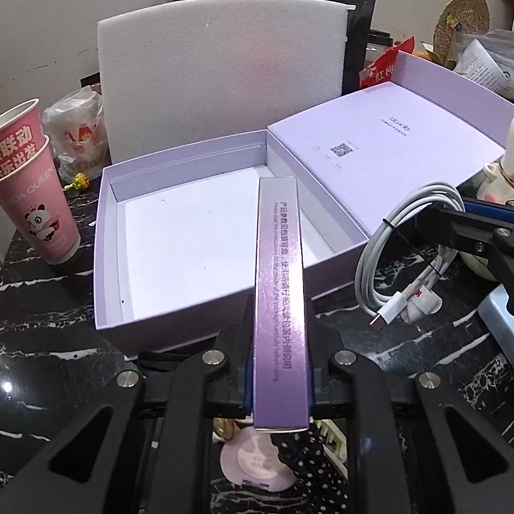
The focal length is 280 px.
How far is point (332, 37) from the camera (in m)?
0.305
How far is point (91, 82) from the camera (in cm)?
37.9
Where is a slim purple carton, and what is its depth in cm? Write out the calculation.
Location: (279, 269)
Opposite edges: (255, 304), (305, 304)
Size in pixels = 305 - 255 = 50 px
True size ~ 1.4 cm
Distance from the camera = focal length * true size / size in pixels = 280 * 1.4 / 50 = 7.8 cm
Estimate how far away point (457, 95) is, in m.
0.271
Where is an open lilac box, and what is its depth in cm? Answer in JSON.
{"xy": [107, 242], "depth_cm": 23.7}
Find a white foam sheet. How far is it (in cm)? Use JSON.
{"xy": [222, 70], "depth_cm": 30.9}
